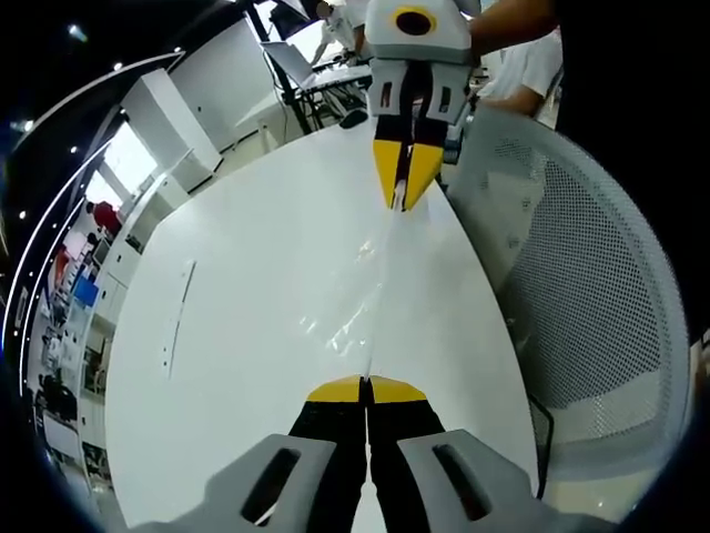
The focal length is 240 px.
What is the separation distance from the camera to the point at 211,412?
258mm

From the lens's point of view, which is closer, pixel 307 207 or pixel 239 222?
pixel 307 207

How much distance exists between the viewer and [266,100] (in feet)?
6.435

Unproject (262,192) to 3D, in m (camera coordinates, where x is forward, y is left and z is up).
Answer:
(0.555, 0.258, 0.195)

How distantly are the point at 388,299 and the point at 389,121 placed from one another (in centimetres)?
20.1

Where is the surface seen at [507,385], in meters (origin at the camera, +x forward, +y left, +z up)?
(0.186, -0.154, -0.124)

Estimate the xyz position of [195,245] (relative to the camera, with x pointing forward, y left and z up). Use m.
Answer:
(0.536, 0.461, 0.059)

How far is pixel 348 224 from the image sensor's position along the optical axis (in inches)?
15.00

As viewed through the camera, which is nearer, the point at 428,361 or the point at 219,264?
the point at 428,361

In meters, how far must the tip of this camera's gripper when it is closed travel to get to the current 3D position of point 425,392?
0.140

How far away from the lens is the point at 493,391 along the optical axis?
0.189 meters

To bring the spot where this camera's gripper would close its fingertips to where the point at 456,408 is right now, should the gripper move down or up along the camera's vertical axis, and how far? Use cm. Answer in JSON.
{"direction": "down", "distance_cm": 9.4}

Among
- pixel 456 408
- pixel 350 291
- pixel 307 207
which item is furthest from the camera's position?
pixel 307 207

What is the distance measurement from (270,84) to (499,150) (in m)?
4.506

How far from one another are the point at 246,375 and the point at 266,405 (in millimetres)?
57

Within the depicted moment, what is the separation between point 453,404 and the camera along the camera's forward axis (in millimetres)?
197

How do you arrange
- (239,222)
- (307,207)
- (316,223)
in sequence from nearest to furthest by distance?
(316,223) → (307,207) → (239,222)

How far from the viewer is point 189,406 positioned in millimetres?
271

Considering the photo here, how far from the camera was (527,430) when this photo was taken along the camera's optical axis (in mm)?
149

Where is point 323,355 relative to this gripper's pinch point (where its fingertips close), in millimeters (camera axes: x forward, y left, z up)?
(146, 43, -58)

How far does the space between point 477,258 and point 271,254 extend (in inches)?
13.27

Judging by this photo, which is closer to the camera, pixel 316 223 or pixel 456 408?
pixel 456 408

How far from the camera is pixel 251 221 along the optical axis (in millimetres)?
490

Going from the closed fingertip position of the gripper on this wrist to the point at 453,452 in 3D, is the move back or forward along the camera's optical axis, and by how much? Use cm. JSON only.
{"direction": "back", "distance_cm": 7.7}

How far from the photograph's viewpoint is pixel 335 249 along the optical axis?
0.360 meters

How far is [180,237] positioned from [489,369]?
0.890 meters

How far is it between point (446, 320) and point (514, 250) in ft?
0.397
